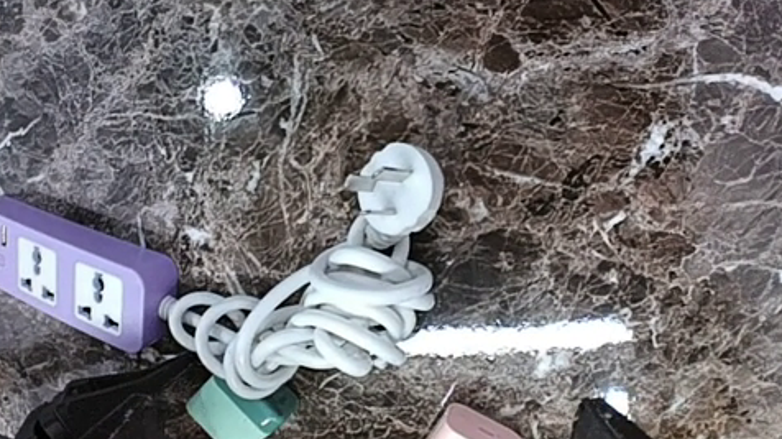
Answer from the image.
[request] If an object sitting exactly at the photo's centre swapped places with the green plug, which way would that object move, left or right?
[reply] Left.
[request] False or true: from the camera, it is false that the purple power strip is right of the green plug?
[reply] True.
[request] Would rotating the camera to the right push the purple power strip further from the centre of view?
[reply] Yes.
